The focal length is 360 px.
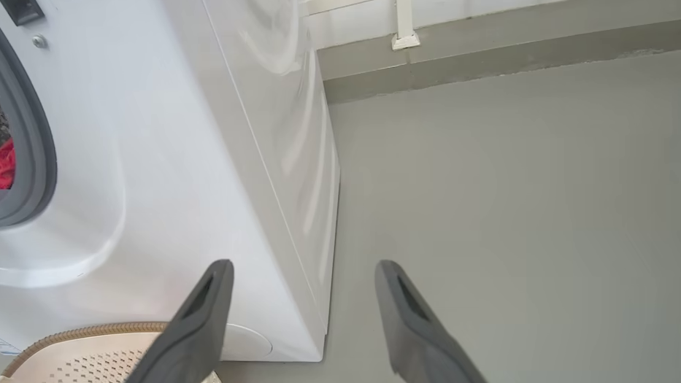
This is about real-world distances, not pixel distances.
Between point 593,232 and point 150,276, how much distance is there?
0.558m

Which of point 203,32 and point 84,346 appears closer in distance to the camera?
point 203,32

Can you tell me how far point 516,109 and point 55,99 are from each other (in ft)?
2.485

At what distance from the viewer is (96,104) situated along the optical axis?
0.711 ft

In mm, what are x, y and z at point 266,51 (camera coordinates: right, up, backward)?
(-66, 123, -314)

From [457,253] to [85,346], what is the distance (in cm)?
51.1

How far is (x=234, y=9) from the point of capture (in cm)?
25.2

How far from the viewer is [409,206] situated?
61.4cm

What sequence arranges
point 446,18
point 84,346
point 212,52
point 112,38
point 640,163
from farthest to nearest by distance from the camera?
point 446,18, point 640,163, point 84,346, point 212,52, point 112,38

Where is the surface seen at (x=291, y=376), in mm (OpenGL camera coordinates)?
(-61, -233, -429)

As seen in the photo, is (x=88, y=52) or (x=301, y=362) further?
(x=301, y=362)

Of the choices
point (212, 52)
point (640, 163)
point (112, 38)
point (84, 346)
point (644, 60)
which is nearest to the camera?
point (112, 38)

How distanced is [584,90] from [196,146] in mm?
792

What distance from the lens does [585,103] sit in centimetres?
72.7

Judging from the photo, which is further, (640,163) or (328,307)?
(640,163)

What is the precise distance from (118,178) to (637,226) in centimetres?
61.7

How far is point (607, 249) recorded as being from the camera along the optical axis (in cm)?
49.5

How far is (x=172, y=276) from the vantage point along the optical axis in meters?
0.325

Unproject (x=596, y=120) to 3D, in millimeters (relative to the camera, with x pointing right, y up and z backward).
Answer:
(445, 124, -687)

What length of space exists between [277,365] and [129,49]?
400 mm

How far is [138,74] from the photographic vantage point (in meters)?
0.194

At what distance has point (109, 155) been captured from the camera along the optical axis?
242mm

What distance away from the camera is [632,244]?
1.617ft
